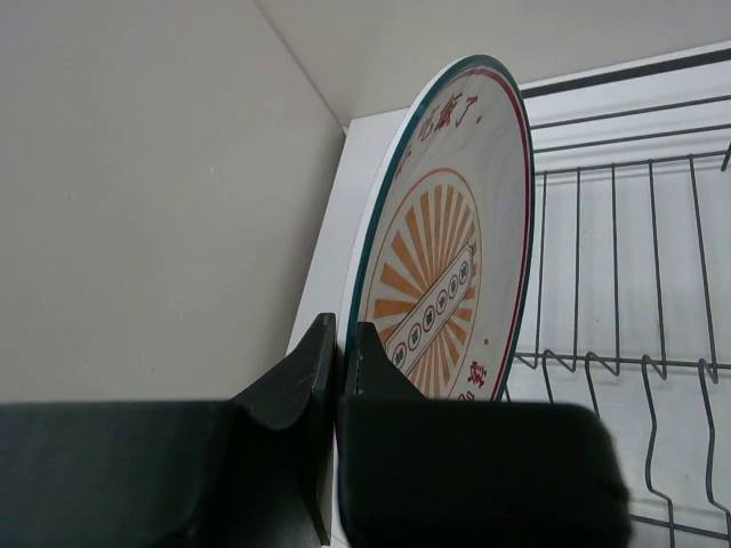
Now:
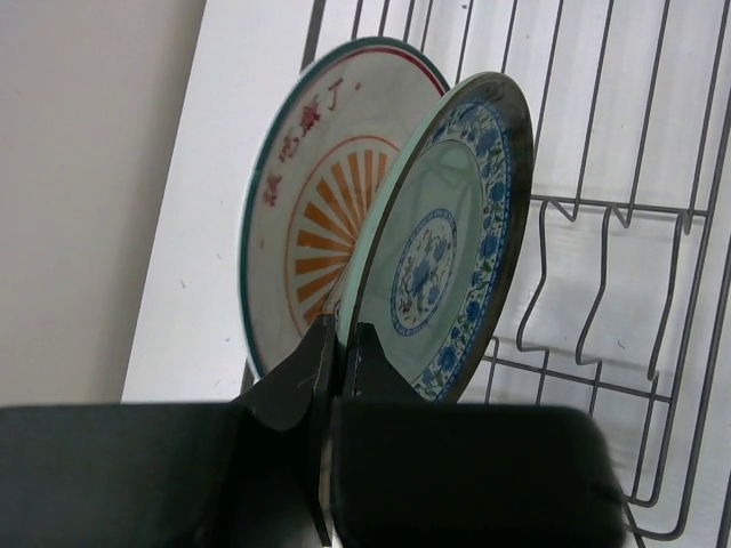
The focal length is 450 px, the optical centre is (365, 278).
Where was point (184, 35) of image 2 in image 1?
[304, 244]
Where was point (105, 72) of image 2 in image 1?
[251, 270]
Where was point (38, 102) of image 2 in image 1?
[208, 291]
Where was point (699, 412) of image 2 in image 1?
out of view
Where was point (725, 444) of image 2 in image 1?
out of view
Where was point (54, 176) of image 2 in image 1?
[207, 347]
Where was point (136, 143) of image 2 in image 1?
[263, 323]
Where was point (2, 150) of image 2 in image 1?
[180, 326]
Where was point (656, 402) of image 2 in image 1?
out of view
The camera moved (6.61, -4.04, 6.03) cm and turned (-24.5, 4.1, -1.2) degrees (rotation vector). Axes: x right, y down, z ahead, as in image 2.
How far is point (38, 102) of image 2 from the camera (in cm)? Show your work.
Match in image 1: (208, 291)
Lens distortion: small
Without the rotation = (208, 291) rotated by (24.5, -4.1, 1.2) degrees = (157, 81)
Disparity in x = 157 - 38 = 119 px
Pixels from centre = 157 - 365 = -208 px
Depth = (focal length × move right - pixels from centre × move ahead) / disparity = (450 × 6.61 - (-208) × 6.03) / 119 = (2974.5 - (-1254.24)) / 119 = 4228.74 / 119 = 35.5 cm
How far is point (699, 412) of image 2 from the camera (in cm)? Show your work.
Match in image 1: out of view, so can't triangulate
Depth ≈ 26.5 cm
